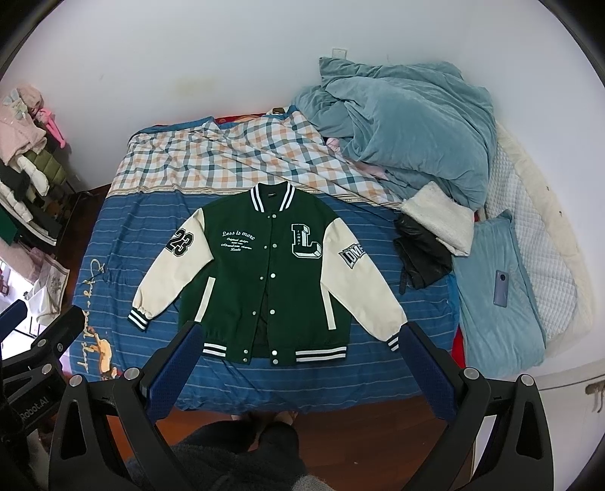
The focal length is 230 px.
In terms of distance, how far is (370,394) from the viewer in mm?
600

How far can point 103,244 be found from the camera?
74.0cm

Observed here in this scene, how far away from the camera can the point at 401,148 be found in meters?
0.756

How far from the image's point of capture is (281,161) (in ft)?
3.178

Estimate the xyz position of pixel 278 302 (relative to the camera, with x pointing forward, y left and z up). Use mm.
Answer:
(721, 78, -145)

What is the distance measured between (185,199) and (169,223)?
5.21 inches

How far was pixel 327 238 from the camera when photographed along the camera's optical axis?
84.1 centimetres

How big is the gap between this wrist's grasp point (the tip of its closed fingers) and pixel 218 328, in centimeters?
62.0

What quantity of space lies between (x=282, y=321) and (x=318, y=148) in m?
0.756

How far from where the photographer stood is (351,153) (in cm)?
91.2

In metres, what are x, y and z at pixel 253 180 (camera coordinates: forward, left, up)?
(0.945, 0.213, 0.326)

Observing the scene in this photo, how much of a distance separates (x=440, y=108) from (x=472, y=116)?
191 millimetres

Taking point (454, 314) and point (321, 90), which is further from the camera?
point (321, 90)

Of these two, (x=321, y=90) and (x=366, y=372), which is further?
(x=321, y=90)

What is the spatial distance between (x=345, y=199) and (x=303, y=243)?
0.269m

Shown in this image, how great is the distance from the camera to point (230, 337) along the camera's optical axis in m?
0.650

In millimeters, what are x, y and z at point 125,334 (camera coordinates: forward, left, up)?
(603, 623, -275)

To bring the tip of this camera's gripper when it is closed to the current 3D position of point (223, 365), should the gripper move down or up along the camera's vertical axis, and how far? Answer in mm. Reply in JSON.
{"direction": "down", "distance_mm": 287}

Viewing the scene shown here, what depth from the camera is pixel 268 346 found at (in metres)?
0.656

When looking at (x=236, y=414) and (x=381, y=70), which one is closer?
(x=236, y=414)

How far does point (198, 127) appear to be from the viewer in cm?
107.8

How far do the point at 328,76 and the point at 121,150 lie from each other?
146.2 cm

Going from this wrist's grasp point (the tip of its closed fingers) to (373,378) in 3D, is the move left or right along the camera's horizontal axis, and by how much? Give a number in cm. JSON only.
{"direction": "right", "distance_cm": 21.6}

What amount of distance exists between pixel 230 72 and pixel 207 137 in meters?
0.396

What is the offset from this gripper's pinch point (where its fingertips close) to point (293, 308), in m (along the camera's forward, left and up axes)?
(0.587, 0.030, -0.126)
